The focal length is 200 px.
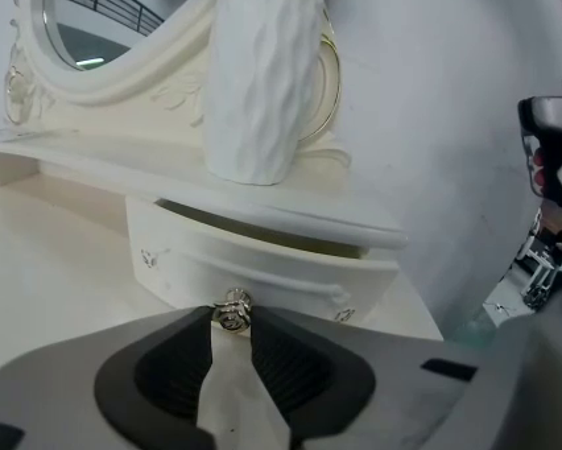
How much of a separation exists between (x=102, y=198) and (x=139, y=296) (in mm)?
193

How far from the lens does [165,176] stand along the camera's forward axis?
4.19 inches

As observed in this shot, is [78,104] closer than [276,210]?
No

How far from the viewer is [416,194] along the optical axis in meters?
0.29

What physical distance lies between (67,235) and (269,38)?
0.835ft

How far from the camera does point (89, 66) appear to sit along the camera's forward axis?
0.16m

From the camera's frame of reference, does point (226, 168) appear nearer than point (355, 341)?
No

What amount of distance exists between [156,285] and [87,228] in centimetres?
13.6

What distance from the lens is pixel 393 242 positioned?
12.2cm

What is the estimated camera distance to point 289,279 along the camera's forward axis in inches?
4.43

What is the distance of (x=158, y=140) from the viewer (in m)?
0.21

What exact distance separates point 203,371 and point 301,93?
0.17 meters

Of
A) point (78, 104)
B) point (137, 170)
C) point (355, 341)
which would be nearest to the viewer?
point (355, 341)

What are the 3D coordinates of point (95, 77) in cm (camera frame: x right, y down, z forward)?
(-23.4, -19.8, 14.8)

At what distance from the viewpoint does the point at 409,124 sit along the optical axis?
0.25m

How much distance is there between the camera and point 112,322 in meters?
0.10

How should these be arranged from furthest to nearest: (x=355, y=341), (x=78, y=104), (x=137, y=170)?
(x=78, y=104)
(x=137, y=170)
(x=355, y=341)

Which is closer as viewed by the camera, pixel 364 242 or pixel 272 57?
pixel 272 57

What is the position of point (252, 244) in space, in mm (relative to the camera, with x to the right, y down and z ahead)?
(-15, 11, 105)

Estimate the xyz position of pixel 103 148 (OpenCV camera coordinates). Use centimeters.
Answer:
(-17.1, -7.5, 13.8)

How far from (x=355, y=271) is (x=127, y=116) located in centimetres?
30.9

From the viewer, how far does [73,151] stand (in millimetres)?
112

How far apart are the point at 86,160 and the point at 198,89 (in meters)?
0.15
